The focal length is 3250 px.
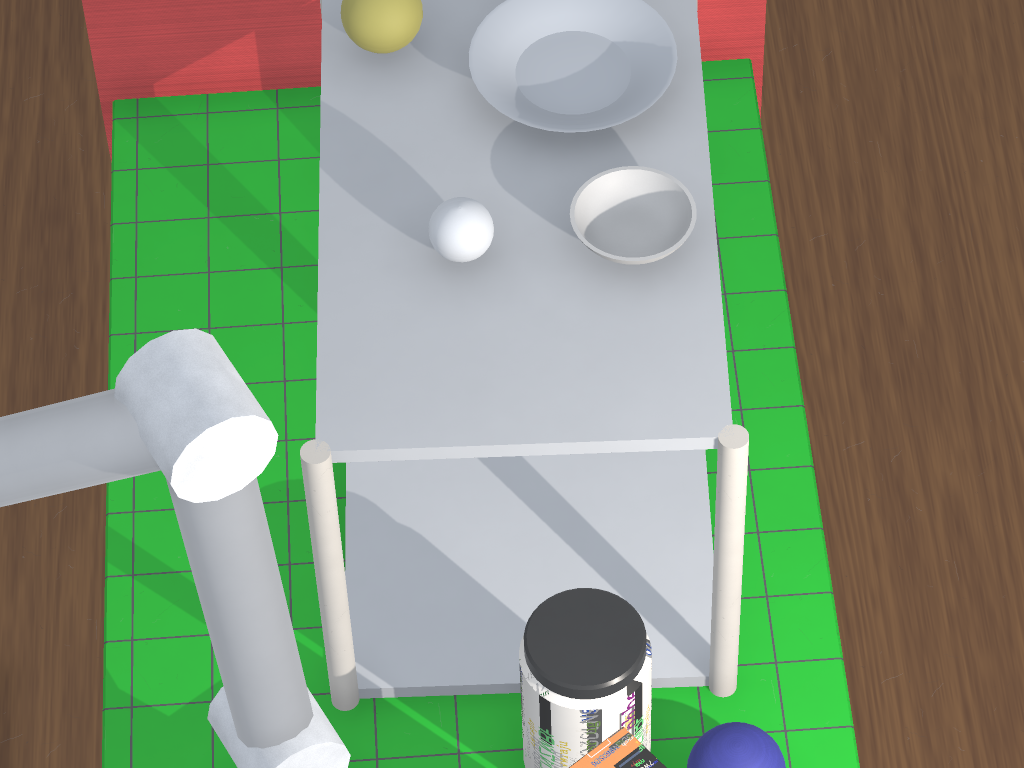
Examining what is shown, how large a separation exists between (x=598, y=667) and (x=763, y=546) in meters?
0.278

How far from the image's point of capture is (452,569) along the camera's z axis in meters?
2.317

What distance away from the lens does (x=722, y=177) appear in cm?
256.0

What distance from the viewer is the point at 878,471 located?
3402 mm

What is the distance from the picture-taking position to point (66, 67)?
379.9 centimetres

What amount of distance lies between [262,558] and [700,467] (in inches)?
20.77

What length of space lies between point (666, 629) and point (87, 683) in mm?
1126

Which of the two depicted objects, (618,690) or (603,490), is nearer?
(618,690)

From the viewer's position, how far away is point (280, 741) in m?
2.074

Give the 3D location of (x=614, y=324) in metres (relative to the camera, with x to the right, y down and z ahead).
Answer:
(0.066, -0.038, 2.101)

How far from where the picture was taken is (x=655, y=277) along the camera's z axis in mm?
2125

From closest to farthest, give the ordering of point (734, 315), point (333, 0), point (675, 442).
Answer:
point (675, 442) < point (333, 0) < point (734, 315)

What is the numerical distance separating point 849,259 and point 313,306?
1217 mm

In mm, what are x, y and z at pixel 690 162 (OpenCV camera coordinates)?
(120, -149, 2187)

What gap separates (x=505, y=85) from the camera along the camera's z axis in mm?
2223

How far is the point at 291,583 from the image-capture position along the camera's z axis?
2.328 m

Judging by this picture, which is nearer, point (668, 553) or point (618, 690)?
point (618, 690)

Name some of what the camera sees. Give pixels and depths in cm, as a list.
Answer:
- bowl (633,214): 215.4 cm
- jar (583,676): 209.4 cm
